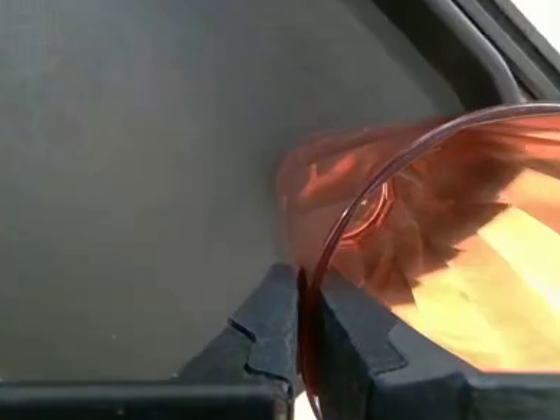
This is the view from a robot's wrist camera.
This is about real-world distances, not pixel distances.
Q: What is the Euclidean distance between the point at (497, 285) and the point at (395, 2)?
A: 6.7 inches.
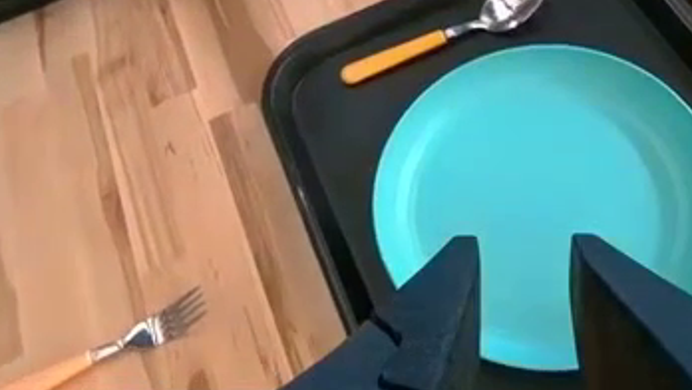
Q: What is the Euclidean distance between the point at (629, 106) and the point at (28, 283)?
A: 19.8 inches.
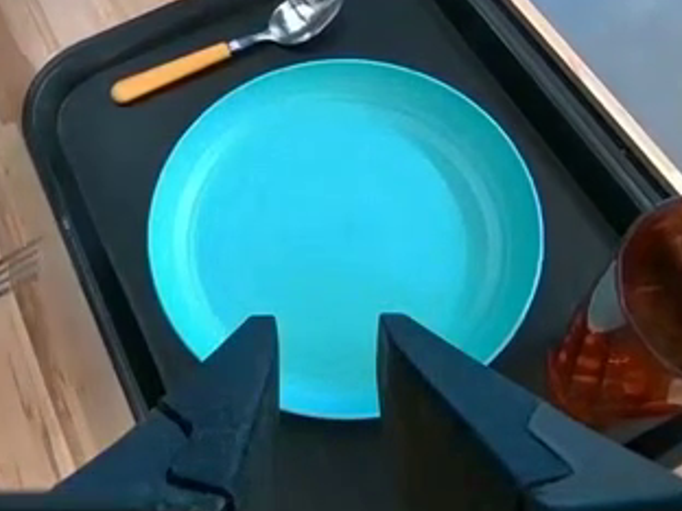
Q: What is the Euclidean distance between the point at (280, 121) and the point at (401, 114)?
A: 3.4 inches.
